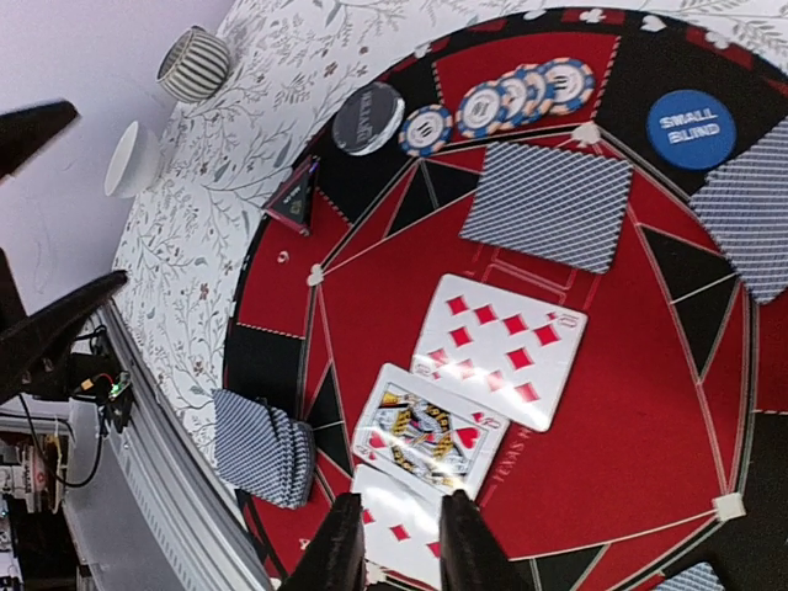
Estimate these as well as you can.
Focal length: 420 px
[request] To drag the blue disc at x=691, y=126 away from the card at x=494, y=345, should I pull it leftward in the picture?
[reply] no
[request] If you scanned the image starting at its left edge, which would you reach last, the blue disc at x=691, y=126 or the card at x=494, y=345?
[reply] the blue disc
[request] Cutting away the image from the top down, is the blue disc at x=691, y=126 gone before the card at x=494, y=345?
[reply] yes
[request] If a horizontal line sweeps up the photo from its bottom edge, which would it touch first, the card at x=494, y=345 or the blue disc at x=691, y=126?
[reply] the card
